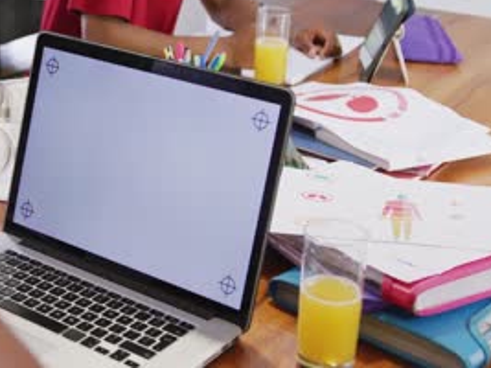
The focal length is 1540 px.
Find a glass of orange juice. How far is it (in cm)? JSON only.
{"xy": [273, 43], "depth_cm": 255.4}
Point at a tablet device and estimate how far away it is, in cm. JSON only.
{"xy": [385, 30], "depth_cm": 253.5}
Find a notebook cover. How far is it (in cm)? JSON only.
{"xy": [456, 275], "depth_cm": 179.7}
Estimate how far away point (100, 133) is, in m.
1.850
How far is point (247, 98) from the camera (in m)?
1.755
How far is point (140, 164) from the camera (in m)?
1.817
